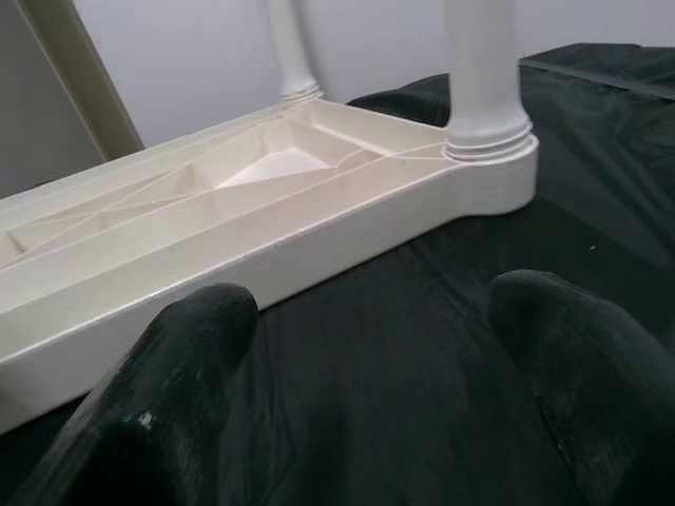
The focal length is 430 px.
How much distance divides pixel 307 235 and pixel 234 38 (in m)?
0.430

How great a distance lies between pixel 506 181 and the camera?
0.685ft

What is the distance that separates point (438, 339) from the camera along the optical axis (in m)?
0.159

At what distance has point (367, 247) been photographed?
21.2 centimetres

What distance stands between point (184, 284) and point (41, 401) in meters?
0.075

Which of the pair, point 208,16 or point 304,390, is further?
point 208,16

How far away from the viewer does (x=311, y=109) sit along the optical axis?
1.400ft

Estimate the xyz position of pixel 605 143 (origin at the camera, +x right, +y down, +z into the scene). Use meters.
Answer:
(0.162, -0.063, 0.258)

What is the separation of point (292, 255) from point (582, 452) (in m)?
0.147

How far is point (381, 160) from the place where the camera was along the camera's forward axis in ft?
0.857

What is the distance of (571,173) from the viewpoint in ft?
0.777

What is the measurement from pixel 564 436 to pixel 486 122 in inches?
6.36

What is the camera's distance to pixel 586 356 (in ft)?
0.229

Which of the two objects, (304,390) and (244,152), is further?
(244,152)

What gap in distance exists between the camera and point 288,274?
7.96 inches

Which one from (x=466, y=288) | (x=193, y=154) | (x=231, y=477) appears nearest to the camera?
(x=231, y=477)

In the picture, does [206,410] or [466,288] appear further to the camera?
[466,288]

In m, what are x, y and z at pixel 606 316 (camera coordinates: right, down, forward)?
(0.043, 0.011, 0.068)

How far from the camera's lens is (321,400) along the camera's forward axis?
5.79 inches

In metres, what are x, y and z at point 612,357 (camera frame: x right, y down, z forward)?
(0.042, 0.017, 0.065)

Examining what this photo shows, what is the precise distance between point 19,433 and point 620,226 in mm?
269

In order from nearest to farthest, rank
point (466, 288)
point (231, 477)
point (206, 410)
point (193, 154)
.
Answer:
point (206, 410), point (231, 477), point (466, 288), point (193, 154)

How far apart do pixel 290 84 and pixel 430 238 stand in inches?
13.42
